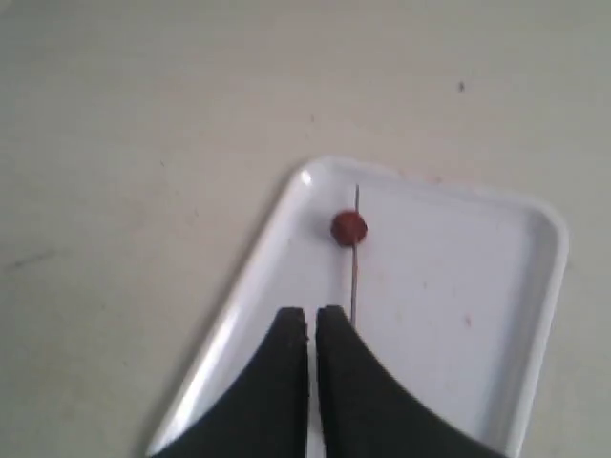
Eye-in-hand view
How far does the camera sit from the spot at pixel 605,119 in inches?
Estimated at 13.0 inches.
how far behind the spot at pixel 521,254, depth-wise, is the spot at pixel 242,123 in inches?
5.3 inches, approximately.
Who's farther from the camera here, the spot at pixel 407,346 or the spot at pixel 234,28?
I think the spot at pixel 234,28.
